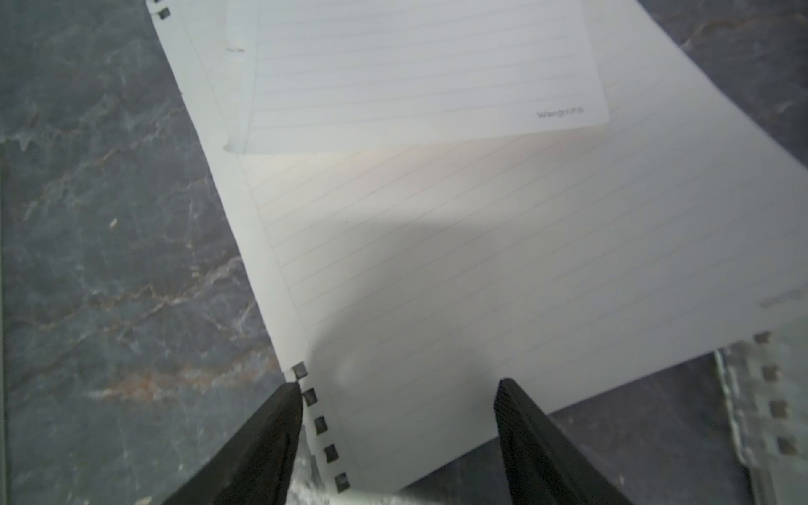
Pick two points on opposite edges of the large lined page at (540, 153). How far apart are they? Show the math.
True size ≈ 19.2 cm
Edges: (245, 262), (715, 89)
Apparent size = sqrt((715 - 245)^2 + (262 - 89)^2) = 501 px
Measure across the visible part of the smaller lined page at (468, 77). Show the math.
True size ≈ 14.9 cm
Edges: (243, 77), (599, 77)
Apparent size = 599 - 243 = 356 px
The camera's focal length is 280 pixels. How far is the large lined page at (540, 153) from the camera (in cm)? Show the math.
Distance = focal length * true size / apparent size = 280 * 19.2 / 501 = 10.7 cm
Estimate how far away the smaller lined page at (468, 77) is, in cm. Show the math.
Distance = focal length * true size / apparent size = 280 * 14.9 / 356 = 11.7 cm
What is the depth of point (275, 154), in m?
0.119
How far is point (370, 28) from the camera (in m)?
0.123
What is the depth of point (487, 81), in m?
0.114
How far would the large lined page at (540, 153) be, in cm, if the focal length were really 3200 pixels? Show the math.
Distance = focal length * true size / apparent size = 3200 * 19.2 / 501 = 122.6 cm
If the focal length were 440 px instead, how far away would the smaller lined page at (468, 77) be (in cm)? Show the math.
Distance = focal length * true size / apparent size = 440 * 14.9 / 356 = 18.4 cm
